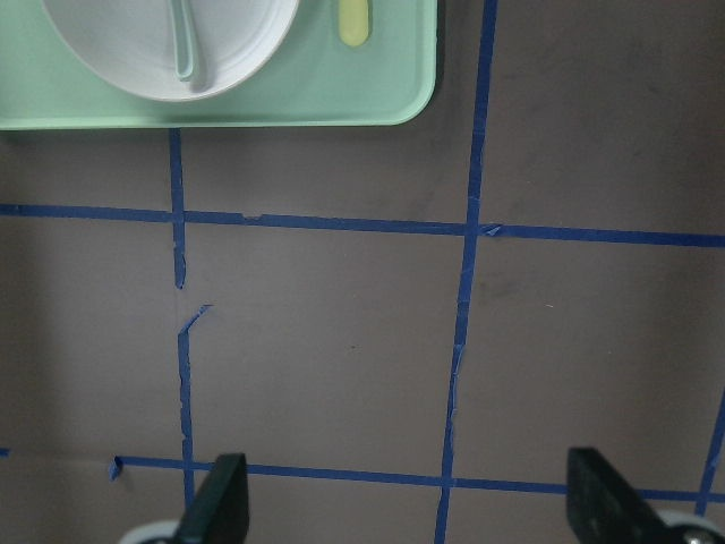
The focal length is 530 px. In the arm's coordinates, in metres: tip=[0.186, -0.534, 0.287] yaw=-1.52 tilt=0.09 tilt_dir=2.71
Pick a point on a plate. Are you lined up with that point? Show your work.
Plate: at (121, 40)
Spot straight below the gripper: (395, 280)
Offset right in the picture: about -0.204 m
Offset up in the picture: about 0.193 m
Picture right, in the arm's axes = (cos(yaw), sin(yaw)) = (cos(-1.52), sin(-1.52)) = (0.051, -0.999)
Picture up, in the arm's axes = (-sin(yaw), cos(yaw)) = (0.999, 0.051)
Move = offset right * picture right + offset up * picture up = -0.204 * (0.051, -0.999) + 0.193 * (0.999, 0.051) = (0.182, 0.214) m
New position = tip + move = (0.186, -0.534) + (0.182, 0.214) = (0.368, -0.320) m
Distance to move = sqrt(0.182^2 + 0.214^2) = 0.281 m
Lined up (within 0.02 m)? 0.281 >= 0.02, so no
